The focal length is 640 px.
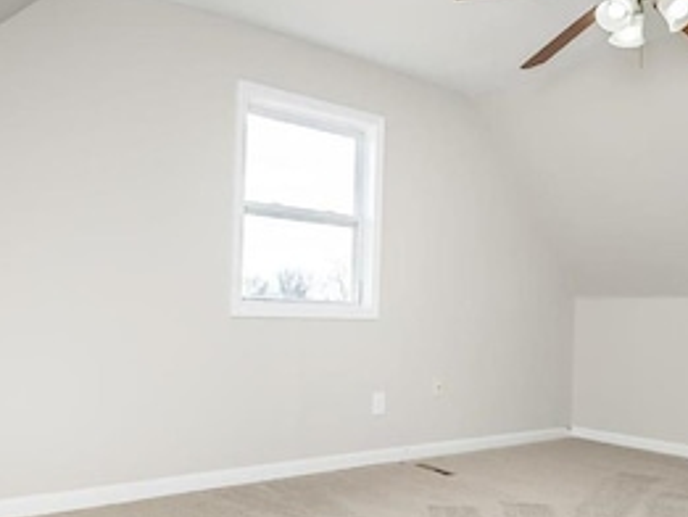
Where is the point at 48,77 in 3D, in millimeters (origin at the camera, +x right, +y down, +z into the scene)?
(-1320, -785, 2829)

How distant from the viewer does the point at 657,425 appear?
15.1ft

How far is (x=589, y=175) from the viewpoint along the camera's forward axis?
4388 mm

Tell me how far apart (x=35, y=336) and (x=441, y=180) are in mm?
2722

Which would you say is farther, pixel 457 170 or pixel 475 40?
pixel 457 170

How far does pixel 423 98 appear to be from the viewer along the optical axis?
428cm

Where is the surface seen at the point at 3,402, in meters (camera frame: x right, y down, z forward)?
(-1.47, 0.62, 2.60)

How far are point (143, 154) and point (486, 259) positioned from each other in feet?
8.35

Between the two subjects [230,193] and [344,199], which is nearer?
[230,193]

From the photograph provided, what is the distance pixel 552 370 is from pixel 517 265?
0.90 metres

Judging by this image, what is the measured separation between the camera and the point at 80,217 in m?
2.87

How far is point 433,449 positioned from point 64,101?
2981 mm

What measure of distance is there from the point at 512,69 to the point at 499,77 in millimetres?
154

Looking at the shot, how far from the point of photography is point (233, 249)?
10.9 feet

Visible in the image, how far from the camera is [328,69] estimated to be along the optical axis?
3812mm

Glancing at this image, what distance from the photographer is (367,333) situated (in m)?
3.88

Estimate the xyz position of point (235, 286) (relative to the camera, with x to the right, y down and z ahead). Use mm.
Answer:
(-582, 161, 3320)

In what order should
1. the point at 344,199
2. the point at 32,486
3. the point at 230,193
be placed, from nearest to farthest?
the point at 32,486 < the point at 230,193 < the point at 344,199

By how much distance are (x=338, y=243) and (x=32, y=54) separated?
194cm

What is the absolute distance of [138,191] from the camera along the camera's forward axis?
9.99 ft

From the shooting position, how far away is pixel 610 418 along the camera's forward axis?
487 cm

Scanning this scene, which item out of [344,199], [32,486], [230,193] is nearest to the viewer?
[32,486]

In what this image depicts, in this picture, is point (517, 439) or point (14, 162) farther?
point (517, 439)
